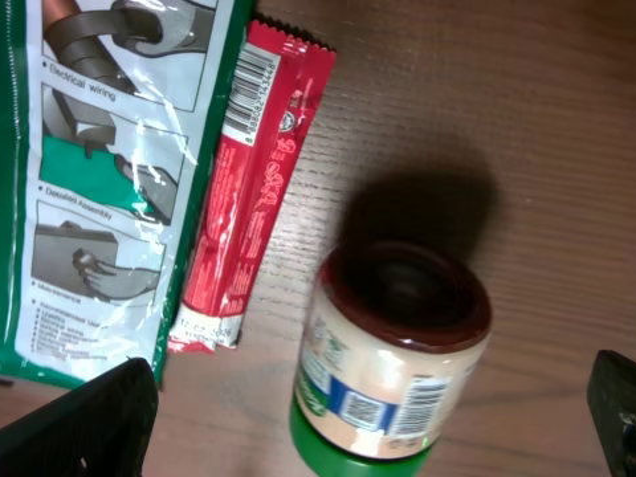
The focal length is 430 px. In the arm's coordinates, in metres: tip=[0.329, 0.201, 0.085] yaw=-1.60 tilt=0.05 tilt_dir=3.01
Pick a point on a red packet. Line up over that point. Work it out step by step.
Red packet: pixel (284, 65)
Where the gripper would land: (366, 234)
Offset right in the image ≈ -0.029 m
Offset up in the image ≈ 0.059 m
Image right, in the arm's axes = (cos(yaw), sin(yaw)) = (cos(-1.60), sin(-1.60)) = (-0.029, -1.000)
Image up, in the arm's axes = (-sin(yaw), cos(yaw)) = (1.000, -0.029)
Move = offset right * image right + offset up * image up = -0.029 * (-0.029, -1.000) + 0.059 * (1.000, -0.029) = (0.060, 0.027) m
Target = tip + move = (0.329, 0.201) + (0.060, 0.027) = (0.389, 0.228) m
Length of the move = sqrt(0.060^2 + 0.027^2) = 0.066 m
Already lined up (within 0.02 m)? 0.066 >= 0.02, so no
